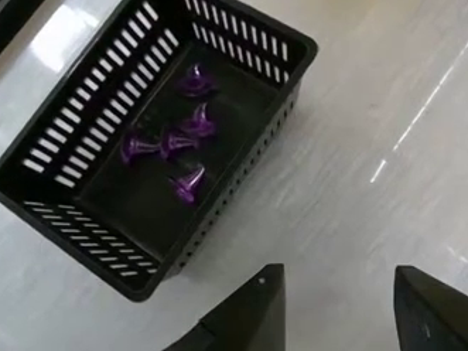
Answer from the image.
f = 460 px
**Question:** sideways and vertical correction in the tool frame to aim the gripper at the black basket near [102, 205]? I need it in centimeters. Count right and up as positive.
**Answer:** (-13.1, -4.0)

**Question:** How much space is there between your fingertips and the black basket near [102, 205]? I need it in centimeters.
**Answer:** 21.4

